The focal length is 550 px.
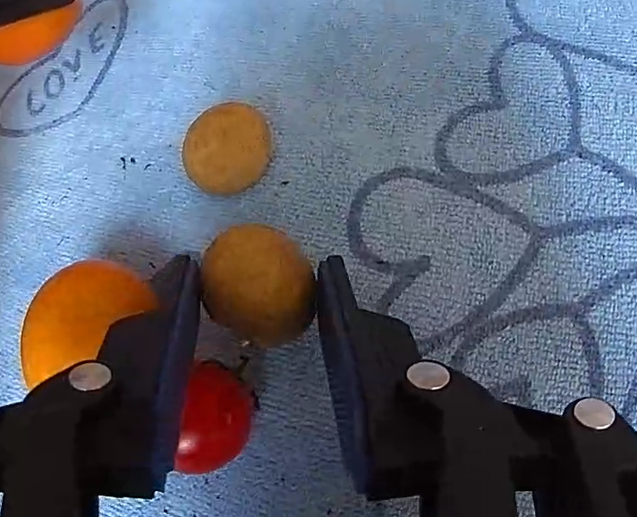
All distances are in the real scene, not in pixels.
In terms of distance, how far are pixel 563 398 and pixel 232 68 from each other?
15.1 centimetres

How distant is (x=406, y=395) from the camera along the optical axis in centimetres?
8.3

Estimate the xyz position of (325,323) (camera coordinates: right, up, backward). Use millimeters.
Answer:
(1, -13, -110)

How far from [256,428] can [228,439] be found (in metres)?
0.015

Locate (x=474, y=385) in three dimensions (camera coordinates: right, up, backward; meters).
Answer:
(0.025, -0.021, -0.083)

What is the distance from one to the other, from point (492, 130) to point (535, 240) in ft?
0.117

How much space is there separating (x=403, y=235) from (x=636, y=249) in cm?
6.2

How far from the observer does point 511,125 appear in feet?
0.483

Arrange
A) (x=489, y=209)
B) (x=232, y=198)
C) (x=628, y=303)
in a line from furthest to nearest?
(x=232, y=198) → (x=489, y=209) → (x=628, y=303)

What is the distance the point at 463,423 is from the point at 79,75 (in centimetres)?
20.4

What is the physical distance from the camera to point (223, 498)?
0.412 ft

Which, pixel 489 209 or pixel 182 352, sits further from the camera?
pixel 489 209

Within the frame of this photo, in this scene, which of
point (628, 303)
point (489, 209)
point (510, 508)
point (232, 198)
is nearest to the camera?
point (510, 508)

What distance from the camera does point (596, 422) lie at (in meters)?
0.074

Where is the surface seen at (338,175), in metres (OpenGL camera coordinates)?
(0.006, 0.024, -0.156)

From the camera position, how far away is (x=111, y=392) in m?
0.078

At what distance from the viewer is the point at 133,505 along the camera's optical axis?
129mm

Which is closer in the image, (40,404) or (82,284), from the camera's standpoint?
(40,404)

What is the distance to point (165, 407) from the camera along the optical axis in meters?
0.081

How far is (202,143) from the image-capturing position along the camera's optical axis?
148 mm

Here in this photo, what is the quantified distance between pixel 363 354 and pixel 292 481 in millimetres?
51

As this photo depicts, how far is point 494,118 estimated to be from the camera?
150 mm
